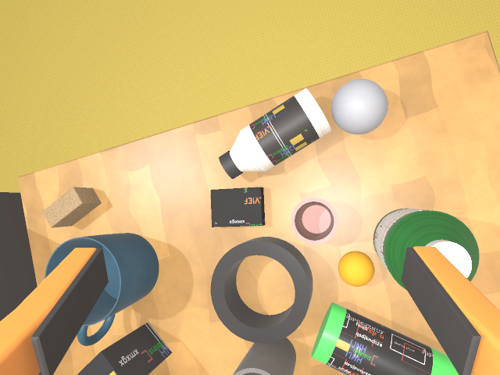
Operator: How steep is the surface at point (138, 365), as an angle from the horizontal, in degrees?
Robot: around 90°
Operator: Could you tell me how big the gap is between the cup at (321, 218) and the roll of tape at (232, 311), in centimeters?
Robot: around 1.6 cm
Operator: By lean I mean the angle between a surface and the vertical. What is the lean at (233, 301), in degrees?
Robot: around 0°
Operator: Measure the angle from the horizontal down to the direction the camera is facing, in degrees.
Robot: around 76°
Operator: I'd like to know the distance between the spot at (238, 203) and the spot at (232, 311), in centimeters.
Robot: around 11.9 cm
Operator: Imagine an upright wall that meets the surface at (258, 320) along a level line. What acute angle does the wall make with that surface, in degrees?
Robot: around 0°
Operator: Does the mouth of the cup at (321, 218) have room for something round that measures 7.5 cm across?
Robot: no
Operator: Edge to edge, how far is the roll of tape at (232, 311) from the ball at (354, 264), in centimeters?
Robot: around 3.1 cm
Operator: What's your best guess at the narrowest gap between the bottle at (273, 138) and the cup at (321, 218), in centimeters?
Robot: around 5.0 cm
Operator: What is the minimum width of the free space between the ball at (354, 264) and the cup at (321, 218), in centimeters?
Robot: around 2.5 cm
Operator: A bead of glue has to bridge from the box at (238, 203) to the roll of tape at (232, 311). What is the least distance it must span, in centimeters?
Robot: around 1.4 cm
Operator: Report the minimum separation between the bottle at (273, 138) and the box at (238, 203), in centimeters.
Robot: around 1.2 cm
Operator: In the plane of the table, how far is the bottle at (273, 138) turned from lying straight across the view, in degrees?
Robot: around 30°
